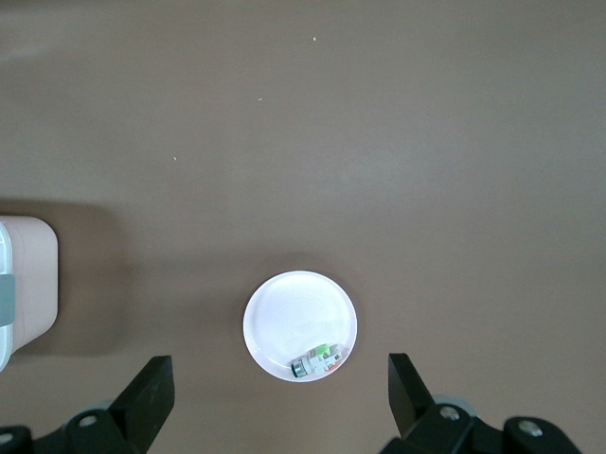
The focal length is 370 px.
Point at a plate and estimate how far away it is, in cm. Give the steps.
Position in the image: (299, 311)
Endpoints: (243, 326), (356, 326)
Span in pixels = 356 - 243 = 113 px
Real span ≈ 18.4 cm
Distance from the camera = focal length * real span / span in pixels = 370 * 18.4 / 113 = 60.2 cm
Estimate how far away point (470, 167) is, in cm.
59.2
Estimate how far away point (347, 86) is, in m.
0.584
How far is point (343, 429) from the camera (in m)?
0.621
